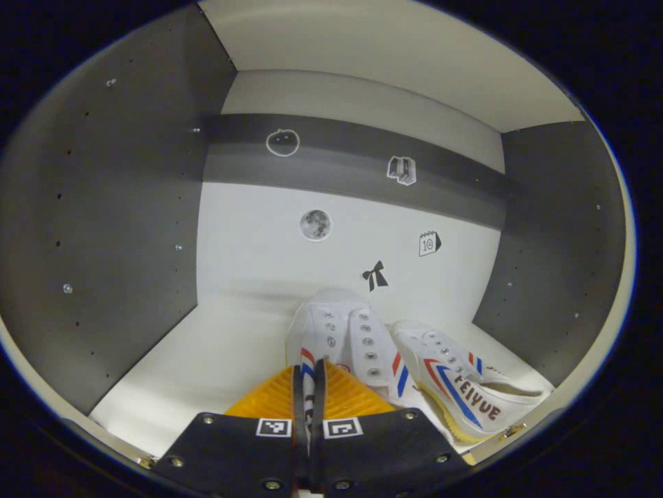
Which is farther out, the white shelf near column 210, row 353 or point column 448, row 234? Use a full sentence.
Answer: Given the white shelf near column 210, row 353 and point column 448, row 234, the farther one from the lens is point column 448, row 234.
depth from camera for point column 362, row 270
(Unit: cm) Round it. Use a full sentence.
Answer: In camera coordinates, point column 362, row 270 has a depth of 32 cm.
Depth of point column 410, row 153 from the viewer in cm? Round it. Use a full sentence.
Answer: In camera coordinates, point column 410, row 153 has a depth of 29 cm.
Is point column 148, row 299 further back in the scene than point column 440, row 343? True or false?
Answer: false
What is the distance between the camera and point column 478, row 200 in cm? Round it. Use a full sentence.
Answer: Along the camera's viewing axis, point column 478, row 200 is 32 cm out.
